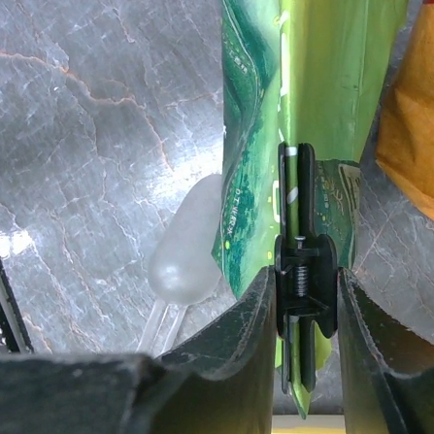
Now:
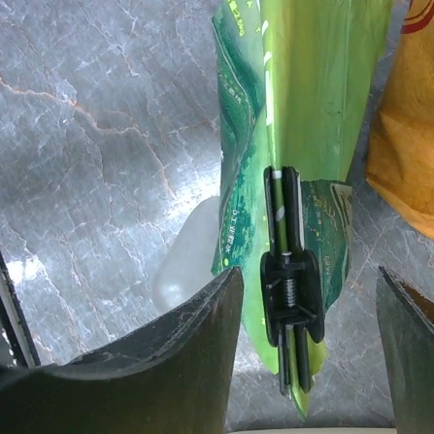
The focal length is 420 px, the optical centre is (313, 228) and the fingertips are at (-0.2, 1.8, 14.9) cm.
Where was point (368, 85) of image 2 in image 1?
[387, 59]
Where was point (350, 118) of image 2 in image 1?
[366, 94]
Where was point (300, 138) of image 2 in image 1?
[314, 113]
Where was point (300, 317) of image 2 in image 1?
[310, 308]
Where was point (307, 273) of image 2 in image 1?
[322, 260]
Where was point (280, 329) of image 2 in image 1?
[286, 321]
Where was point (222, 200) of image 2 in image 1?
[225, 178]
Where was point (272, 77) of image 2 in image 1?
[289, 41]
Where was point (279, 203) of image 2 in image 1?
[292, 183]
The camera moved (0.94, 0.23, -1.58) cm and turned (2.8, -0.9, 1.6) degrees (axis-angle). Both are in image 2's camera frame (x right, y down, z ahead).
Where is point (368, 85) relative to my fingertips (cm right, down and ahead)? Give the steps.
Match in image 1: (387, 59)
Lens distortion: small
Corrected for the turn = (387, 59) rotated by (-2.8, 0.9, -1.6) degrees = (388, 80)
Shift in x = 388 − 368 = 20 px
Pixels from centre = 388 − 313 = 75 px
Depth = (focal length × move right − pixels from centre × move ahead) ÷ shift = (420 × 0.94 − 75 × (-1.58)) ÷ 20 = (394.8 − (-118.5)) ÷ 20 = 513.3 ÷ 20 = 25.7 cm
Right of the camera = (x − centre x) × depth ÷ focal length = (368 − 313) × 25.7 ÷ 420 = 3.4 cm
Down from the camera = (y − centre y) × depth ÷ focal length = (85 − 228) × 25.7 ÷ 420 = -8.8 cm
Offset = (right, down, depth) − fingertips = (3.4, -8.8, 25.7) − (-0.2, 1.8, 14.9) = (3.6, -10.6, 10.8) cm
If I closed now, would that point be between the fingertips? no
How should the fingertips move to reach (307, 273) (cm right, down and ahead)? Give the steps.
Match in image 1: (322, 260)
Lens distortion: small
Corrected for the turn = (322, 260) rotated by (-2.8, 0.9, -1.6) degrees = (330, 280)
Shift in x = 330 − 307 = 23 px
Pixels from centre = 330 − 313 = 17 px
Depth = (focal length × move right − pixels from centre × move ahead) ÷ shift = (420 × 0.94 − 17 × (-1.58)) ÷ 23 = (394.8 − (-26.86)) ÷ 23 = 421.66 ÷ 23 = 18.3 cm
Right of the camera = (x − centre x) × depth ÷ focal length = (307 − 313) × 18.3 ÷ 420 = -0.3 cm
Down from the camera = (y − centre y) × depth ÷ focal length = (273 − 228) × 18.3 ÷ 420 = 2.0 cm
Offset = (right, down, depth) − fingertips = (-0.3, 2.0, 18.3) − (-0.2, 1.8, 14.9) = (-0.1, 0.2, 3.4) cm
If I closed now, would that point be between the fingertips? no
